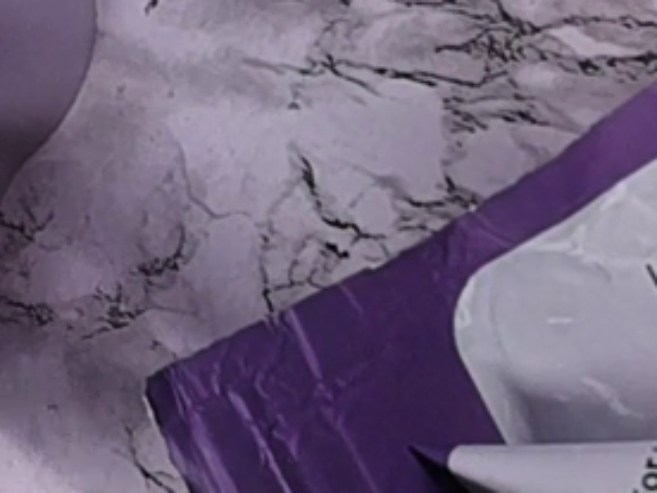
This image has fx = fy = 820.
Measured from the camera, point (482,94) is 19.7 cm away.
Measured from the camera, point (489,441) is 11.6 cm away.
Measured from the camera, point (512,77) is 19.4 cm away.
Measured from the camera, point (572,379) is 11.0 cm away.
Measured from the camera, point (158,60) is 23.8 cm away.
